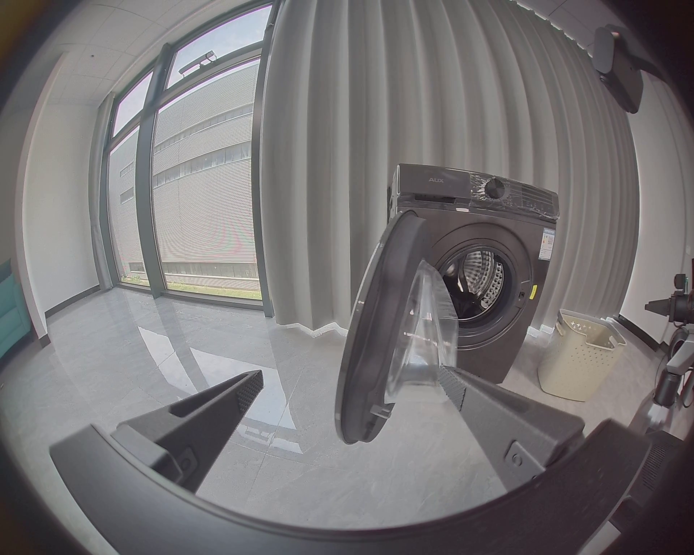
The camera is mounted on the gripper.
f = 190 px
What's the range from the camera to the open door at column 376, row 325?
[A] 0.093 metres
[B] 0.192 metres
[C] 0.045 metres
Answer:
B
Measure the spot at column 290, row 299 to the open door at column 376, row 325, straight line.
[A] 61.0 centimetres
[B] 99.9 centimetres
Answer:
B
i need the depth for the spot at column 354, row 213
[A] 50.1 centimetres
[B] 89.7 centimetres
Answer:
B
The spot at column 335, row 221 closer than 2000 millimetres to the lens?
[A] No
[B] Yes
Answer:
B
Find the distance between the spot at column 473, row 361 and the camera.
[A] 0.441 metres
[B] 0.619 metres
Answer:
B
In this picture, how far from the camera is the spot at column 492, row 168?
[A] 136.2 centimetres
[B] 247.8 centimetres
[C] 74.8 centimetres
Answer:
C
